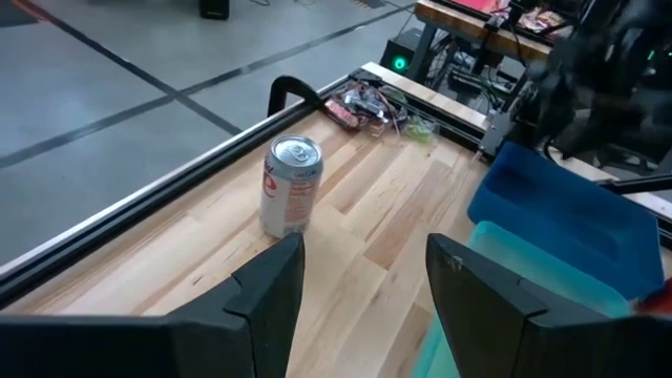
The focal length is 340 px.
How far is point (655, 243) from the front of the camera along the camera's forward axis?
0.492m

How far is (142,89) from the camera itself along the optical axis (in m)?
2.101

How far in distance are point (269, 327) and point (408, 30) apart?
8.142 ft

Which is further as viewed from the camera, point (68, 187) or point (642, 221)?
point (68, 187)

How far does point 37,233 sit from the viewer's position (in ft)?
4.199

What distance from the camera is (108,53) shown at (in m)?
2.323

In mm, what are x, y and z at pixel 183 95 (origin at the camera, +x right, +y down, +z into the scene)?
(-985, -617, 2151)

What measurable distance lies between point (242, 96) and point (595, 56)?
219.3 centimetres

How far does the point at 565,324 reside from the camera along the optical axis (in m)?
0.056

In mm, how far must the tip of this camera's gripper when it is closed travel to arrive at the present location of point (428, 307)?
340

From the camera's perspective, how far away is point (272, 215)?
40.3 cm

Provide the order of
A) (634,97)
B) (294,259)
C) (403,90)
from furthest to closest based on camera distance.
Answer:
(403,90) → (634,97) → (294,259)

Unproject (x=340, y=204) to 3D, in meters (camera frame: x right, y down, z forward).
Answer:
(0.004, 0.018, 0.504)

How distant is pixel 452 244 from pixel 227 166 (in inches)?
18.03

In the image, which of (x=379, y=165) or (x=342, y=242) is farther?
(x=379, y=165)

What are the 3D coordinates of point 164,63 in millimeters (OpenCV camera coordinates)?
(-1229, -909, 2386)

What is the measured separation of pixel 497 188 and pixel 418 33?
195.6cm

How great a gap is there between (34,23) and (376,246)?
3.172 meters

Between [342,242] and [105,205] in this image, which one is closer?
[342,242]

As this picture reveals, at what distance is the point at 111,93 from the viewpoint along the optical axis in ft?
6.580

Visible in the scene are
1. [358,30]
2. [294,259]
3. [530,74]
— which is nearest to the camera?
[294,259]

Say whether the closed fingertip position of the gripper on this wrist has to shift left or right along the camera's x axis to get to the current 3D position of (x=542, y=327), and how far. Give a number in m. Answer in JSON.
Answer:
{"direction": "right", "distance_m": 0.024}

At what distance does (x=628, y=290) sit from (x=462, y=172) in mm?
292

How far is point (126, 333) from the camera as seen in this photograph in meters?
0.034

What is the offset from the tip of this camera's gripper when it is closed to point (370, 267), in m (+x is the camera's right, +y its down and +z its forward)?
(0.030, 0.077, 0.325)

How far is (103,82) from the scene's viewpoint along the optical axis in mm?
2065

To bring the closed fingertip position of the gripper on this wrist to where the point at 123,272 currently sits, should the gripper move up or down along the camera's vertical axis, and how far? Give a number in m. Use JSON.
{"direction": "down", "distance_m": 0.066}
